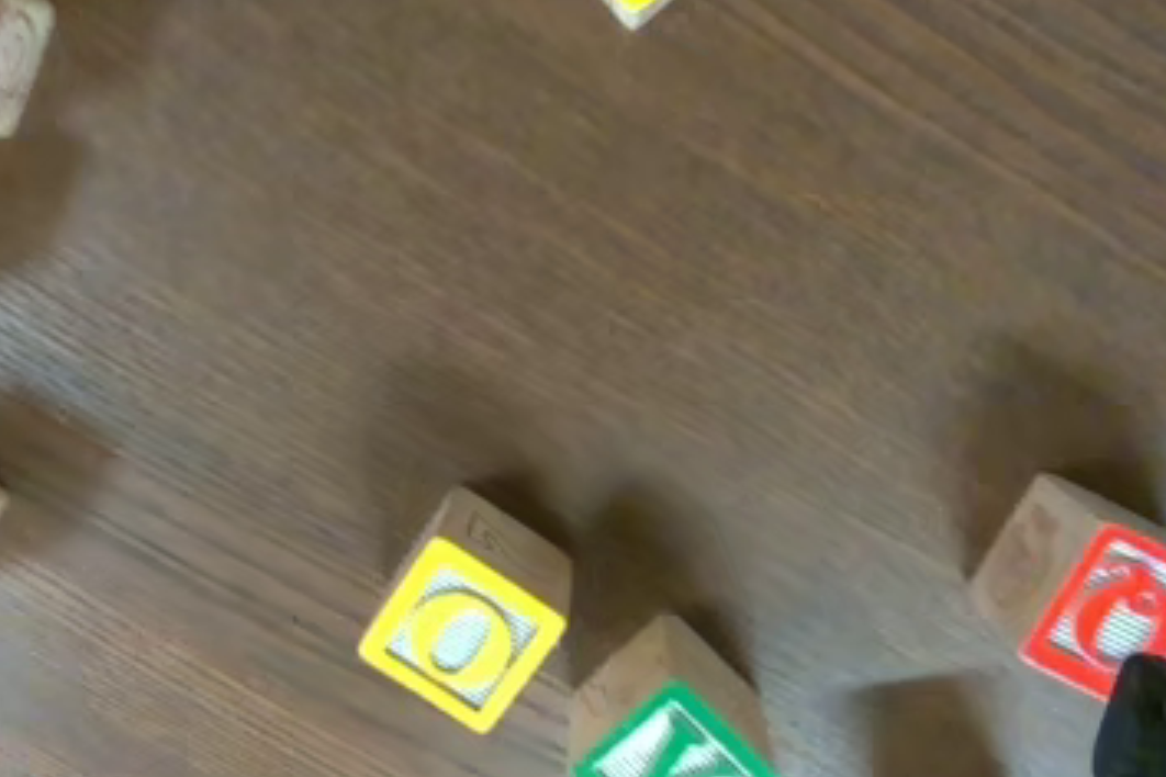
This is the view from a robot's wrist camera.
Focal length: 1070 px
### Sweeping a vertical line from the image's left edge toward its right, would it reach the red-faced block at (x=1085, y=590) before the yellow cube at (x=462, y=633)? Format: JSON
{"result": "no"}

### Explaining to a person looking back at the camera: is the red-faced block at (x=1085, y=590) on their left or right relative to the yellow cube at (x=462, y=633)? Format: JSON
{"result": "left"}

